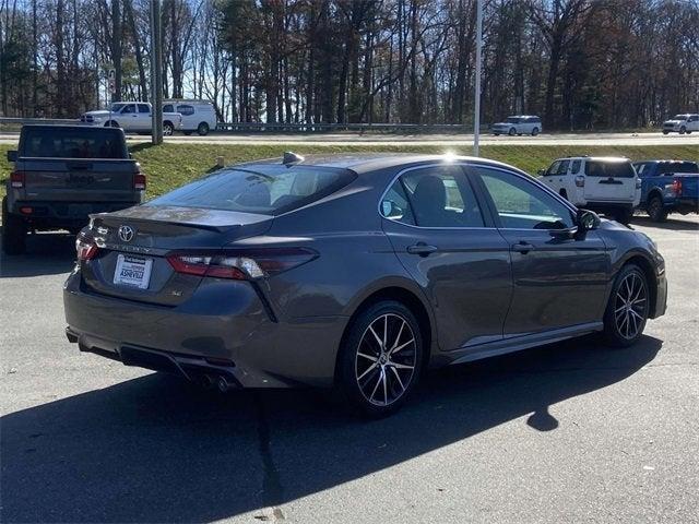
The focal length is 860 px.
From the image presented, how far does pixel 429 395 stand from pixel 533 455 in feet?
4.16

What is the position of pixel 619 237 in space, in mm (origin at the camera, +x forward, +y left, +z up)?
(7203, -2253, 205)

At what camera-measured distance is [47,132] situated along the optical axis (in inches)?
537

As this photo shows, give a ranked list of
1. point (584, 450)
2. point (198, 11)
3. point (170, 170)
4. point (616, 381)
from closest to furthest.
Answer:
point (584, 450), point (616, 381), point (170, 170), point (198, 11)

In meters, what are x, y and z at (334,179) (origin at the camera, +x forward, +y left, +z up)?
(5.54, 0.09, 0.53)

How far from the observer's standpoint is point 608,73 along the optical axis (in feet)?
254

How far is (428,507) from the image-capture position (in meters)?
4.14

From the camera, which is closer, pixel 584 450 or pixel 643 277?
pixel 584 450

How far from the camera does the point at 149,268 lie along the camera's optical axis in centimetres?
499

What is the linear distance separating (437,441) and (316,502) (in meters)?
1.12

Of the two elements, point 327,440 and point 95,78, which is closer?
point 327,440

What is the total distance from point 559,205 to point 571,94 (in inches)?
2883

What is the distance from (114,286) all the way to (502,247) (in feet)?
8.73

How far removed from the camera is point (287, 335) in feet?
15.8

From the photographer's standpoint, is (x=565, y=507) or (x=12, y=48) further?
(x=12, y=48)

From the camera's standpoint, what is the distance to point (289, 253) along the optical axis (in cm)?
487

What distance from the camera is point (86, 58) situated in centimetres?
6750

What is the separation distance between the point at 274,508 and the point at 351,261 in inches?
62.6

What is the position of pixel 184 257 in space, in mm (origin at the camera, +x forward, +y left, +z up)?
(4809, 921, 27)

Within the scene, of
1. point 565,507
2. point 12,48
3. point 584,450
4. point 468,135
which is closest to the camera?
point 565,507

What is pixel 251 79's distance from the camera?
70.2 metres

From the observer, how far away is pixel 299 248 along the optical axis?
492 centimetres

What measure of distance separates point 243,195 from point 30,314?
146 inches
